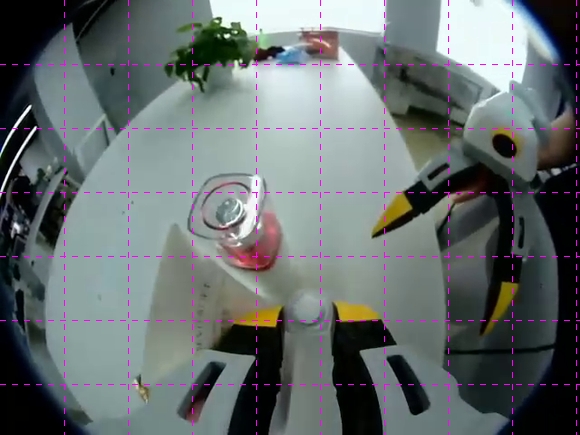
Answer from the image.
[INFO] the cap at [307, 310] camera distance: 10.2cm
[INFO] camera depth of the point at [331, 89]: 51.9cm
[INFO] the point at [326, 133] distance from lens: 38.0cm
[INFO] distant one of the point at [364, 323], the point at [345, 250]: the point at [345, 250]
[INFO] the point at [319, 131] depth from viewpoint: 38.5cm
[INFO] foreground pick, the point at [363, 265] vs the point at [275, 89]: the point at [363, 265]
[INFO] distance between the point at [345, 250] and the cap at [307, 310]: 15.6cm
